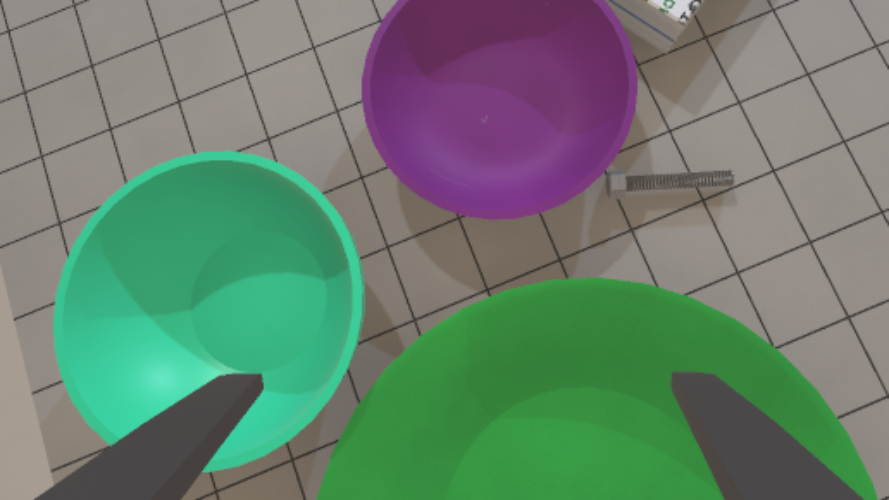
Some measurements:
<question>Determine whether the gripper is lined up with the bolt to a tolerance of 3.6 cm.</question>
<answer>no</answer>
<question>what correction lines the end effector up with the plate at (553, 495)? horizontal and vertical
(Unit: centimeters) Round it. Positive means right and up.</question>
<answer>[2, -8]</answer>
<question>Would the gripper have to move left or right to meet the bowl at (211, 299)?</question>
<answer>left</answer>
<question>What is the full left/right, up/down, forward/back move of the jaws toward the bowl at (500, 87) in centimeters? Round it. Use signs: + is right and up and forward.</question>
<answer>[0, 6, 11]</answer>
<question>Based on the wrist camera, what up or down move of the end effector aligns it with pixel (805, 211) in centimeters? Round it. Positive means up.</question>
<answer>1</answer>
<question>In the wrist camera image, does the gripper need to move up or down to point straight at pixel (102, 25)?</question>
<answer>up</answer>
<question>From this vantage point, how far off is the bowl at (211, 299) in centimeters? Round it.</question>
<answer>18</answer>
